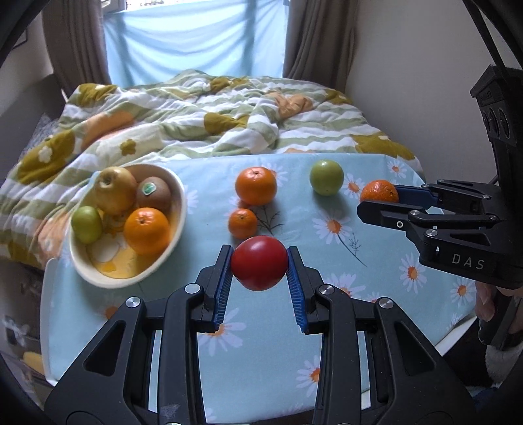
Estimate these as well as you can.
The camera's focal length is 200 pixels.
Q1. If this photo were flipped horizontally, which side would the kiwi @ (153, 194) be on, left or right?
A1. Right.

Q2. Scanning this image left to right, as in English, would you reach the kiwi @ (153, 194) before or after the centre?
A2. Before.

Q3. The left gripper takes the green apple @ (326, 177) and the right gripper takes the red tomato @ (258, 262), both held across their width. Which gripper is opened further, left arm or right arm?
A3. Left arm.

